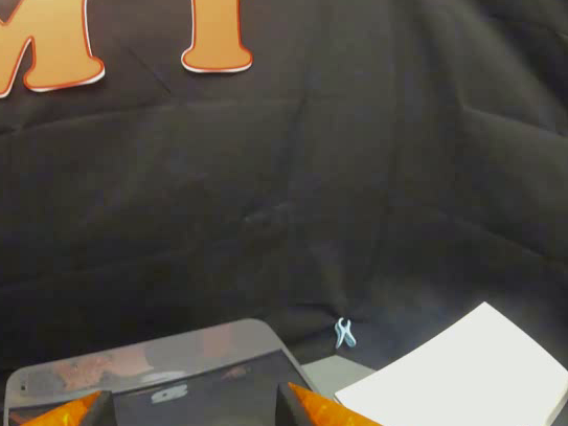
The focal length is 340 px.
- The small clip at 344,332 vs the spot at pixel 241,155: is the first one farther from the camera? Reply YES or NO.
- YES
